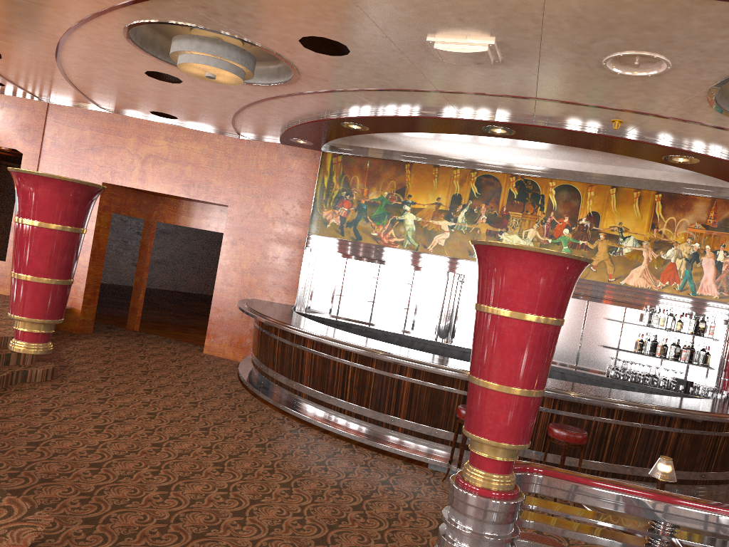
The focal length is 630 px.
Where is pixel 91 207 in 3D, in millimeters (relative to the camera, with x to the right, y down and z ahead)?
(-1179, -322, 2726)

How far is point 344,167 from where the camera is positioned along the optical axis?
997 cm

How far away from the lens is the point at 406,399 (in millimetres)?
6538

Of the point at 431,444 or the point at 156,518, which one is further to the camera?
the point at 431,444

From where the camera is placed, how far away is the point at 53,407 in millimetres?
6126

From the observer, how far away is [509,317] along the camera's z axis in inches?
74.6

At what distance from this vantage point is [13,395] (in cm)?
627

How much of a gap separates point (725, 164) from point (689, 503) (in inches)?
211

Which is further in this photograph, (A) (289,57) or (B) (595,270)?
(B) (595,270)

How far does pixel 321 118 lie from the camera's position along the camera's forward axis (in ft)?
25.5

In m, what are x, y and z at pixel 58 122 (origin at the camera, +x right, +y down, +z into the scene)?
(-4.89, -2.55, 10.10)

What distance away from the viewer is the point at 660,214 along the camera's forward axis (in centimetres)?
846

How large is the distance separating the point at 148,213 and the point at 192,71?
5572mm

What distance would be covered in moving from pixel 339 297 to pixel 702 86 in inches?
253

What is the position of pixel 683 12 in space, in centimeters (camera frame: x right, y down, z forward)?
(180, -153, 357)

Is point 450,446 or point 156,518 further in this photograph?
point 450,446

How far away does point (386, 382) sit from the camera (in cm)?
664

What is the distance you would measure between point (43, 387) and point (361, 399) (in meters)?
3.39

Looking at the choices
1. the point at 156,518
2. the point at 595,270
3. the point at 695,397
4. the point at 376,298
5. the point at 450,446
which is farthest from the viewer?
the point at 376,298

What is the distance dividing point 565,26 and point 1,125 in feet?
30.7

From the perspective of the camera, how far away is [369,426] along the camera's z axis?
679cm

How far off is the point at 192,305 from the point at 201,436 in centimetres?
1180

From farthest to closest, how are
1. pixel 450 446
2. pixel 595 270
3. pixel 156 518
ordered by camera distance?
pixel 595 270 → pixel 450 446 → pixel 156 518
